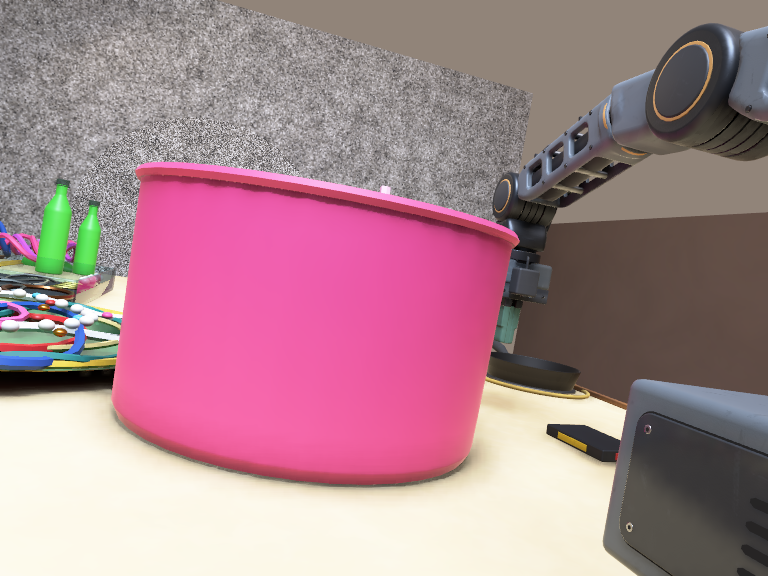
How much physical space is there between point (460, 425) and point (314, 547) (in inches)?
8.20

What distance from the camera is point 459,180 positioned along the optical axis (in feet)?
11.011

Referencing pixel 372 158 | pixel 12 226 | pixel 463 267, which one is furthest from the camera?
pixel 372 158

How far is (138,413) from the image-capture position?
1.593ft

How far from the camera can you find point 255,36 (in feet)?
9.756

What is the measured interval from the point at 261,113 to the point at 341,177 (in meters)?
0.519

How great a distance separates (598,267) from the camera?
320.4 centimetres

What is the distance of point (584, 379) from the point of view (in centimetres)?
316.8

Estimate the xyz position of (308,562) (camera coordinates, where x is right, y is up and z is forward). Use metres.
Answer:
(-0.043, -0.157, 0.337)

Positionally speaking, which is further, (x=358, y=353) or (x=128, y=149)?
(x=128, y=149)

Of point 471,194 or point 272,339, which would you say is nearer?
point 272,339

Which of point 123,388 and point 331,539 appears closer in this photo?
point 331,539

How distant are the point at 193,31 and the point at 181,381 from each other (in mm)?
2873

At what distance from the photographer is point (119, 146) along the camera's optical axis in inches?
111.35

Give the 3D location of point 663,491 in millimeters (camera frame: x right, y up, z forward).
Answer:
(111, -81, 234)

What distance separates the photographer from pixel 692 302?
8.414ft

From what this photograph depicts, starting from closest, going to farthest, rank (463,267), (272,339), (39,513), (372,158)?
(39,513), (272,339), (463,267), (372,158)

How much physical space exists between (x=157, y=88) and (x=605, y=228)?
241.3 cm

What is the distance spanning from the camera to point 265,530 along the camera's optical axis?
14.44 inches

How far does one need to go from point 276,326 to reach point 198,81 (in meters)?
2.810

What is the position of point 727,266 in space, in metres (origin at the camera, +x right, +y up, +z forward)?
(1.412, 0.088, 2.424)

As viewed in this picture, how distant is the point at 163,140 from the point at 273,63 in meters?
0.679

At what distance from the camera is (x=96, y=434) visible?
48.3 centimetres
